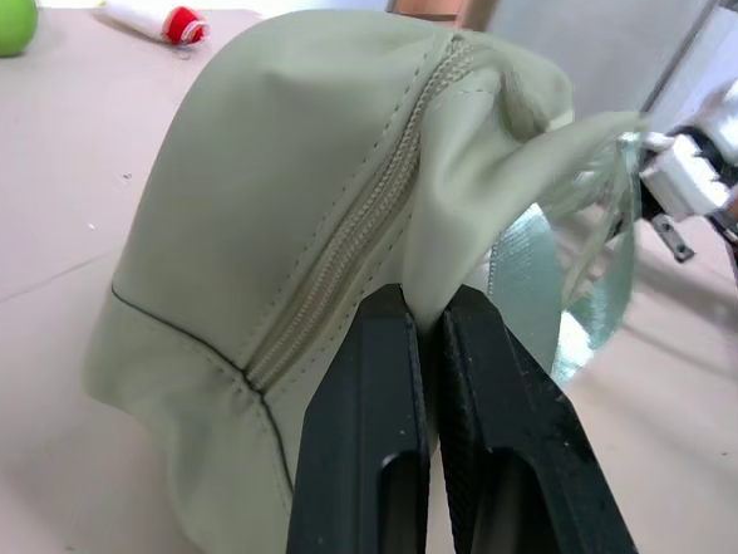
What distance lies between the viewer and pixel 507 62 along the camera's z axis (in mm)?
107

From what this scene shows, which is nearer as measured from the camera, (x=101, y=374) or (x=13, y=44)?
(x=101, y=374)

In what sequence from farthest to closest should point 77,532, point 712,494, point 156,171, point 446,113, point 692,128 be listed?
point 692,128 > point 712,494 > point 77,532 > point 156,171 > point 446,113

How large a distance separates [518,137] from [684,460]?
258mm

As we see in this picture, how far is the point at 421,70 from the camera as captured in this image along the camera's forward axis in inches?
3.99

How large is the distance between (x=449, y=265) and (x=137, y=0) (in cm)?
59.5

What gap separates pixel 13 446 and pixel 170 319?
0.097 metres

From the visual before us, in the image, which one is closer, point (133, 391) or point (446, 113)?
point (446, 113)

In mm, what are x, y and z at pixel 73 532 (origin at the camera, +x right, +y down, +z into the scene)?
(-98, 85, 163)

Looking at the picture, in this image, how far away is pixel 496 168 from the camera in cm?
9.7

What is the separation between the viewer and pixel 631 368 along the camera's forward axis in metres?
0.329

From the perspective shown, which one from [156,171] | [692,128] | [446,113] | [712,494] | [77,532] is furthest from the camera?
[692,128]

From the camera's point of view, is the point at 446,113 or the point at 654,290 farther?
the point at 654,290

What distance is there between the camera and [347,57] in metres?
0.109

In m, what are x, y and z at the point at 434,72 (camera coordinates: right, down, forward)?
(0.014, -0.042, 0.101)

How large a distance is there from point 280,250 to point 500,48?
6.7 cm

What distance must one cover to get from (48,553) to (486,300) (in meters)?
0.167

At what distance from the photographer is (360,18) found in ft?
0.380

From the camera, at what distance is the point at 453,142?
0.306 ft

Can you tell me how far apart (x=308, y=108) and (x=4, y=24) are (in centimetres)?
42.6

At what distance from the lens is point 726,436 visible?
0.300 metres

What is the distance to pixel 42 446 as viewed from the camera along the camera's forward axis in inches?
7.10

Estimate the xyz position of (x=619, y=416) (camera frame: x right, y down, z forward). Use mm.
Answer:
(148, 82, 288)
